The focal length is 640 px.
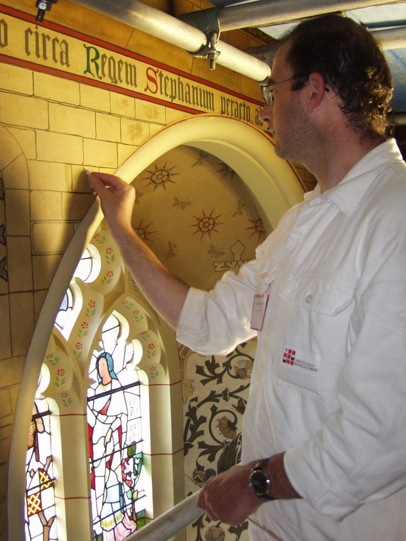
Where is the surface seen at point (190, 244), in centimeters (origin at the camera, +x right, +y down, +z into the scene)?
(-7, -16, 396)

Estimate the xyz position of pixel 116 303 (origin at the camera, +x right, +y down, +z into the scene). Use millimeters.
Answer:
(-474, 178, 3506)

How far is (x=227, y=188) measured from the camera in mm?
3864

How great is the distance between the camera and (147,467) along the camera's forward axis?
3958 mm

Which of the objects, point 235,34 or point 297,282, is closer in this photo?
point 297,282

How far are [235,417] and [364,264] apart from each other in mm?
3255

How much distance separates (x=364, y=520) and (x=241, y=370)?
3.01m

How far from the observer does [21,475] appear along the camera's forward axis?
1769 mm

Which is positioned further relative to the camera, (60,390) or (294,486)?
(60,390)

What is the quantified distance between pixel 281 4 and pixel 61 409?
2.12 m

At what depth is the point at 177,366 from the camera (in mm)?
4033

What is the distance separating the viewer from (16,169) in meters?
1.72

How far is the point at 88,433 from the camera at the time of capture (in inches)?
142

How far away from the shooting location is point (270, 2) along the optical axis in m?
2.22

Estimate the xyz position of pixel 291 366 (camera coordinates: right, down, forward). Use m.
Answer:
(0.18, 0.20, 1.31)

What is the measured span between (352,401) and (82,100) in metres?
1.25

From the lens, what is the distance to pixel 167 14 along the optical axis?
6.82ft

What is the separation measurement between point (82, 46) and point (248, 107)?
4.29ft

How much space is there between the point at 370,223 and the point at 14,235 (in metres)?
0.96

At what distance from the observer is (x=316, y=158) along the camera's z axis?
148 cm

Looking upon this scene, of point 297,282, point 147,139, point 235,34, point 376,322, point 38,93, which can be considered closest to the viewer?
point 376,322

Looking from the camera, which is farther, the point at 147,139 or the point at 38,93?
the point at 147,139

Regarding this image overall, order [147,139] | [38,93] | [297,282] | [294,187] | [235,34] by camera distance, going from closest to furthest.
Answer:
[297,282] → [38,93] → [147,139] → [235,34] → [294,187]
